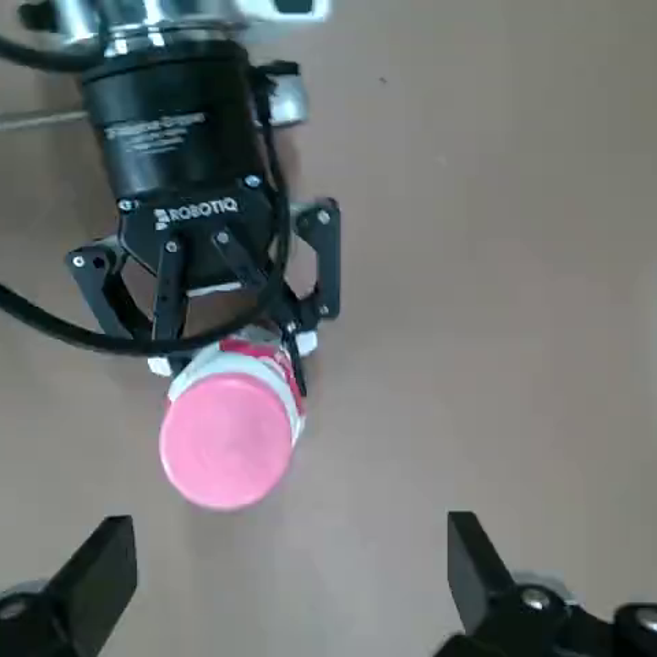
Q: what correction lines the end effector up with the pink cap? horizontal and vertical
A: Left: 2.3 cm; up: 2.0 cm.
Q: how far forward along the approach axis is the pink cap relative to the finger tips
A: 1.9 cm.
